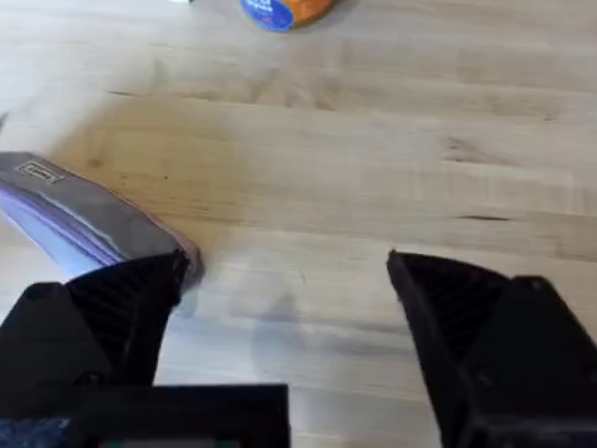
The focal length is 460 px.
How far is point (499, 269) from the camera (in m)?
0.435
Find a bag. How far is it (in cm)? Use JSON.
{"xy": [85, 218], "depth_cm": 36.3}
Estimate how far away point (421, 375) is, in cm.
41.6
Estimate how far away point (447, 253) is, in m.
0.441
